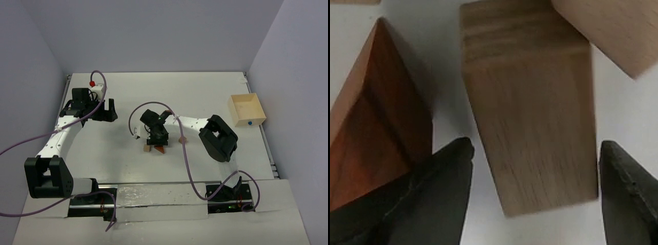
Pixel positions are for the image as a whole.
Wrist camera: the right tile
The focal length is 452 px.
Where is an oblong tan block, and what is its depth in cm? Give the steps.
Pixel: (524, 96)
Edge pixels: (474, 113), (593, 91)
Apparent size = sqrt((593 - 474)^2 + (113 - 91)^2) = 121 px
Physical size: about 2.9 cm
Depth = focal length * physical size / apparent size = 452 * 2.9 / 121 = 10.8 cm
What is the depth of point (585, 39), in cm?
10.2
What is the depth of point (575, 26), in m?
0.10
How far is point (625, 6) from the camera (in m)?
0.09
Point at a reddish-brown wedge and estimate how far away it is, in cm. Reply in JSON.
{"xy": [363, 131], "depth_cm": 10.6}
